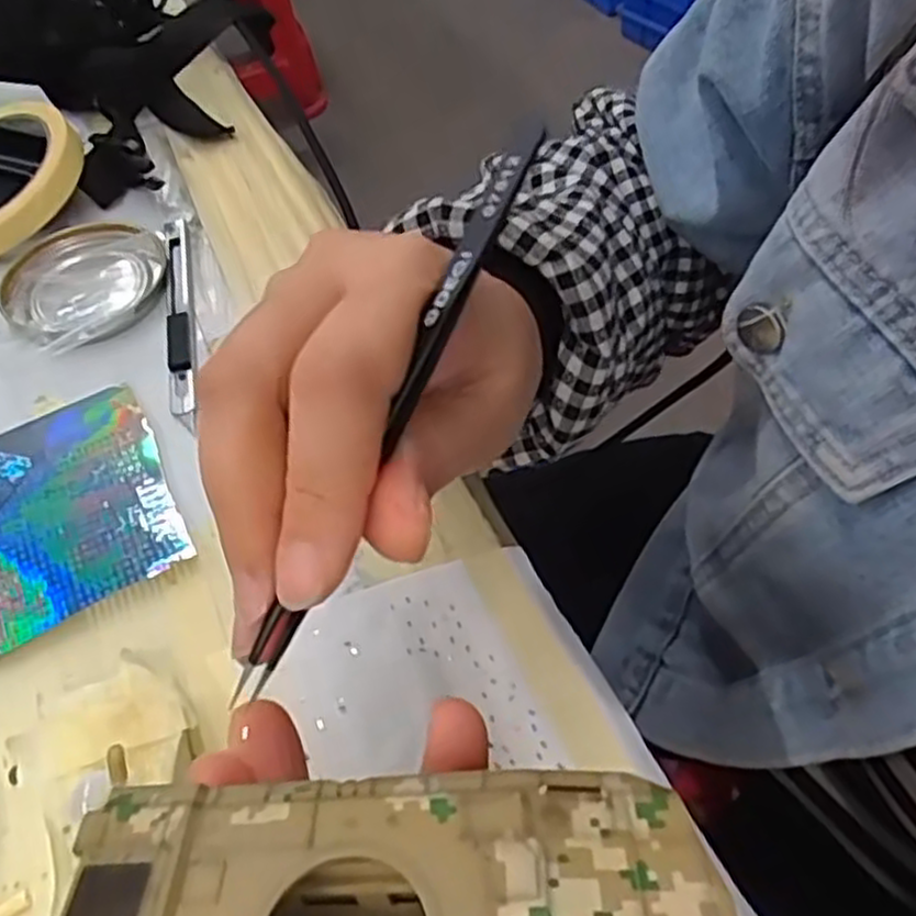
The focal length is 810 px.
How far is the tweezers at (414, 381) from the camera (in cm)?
16.4
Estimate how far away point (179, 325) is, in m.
0.377
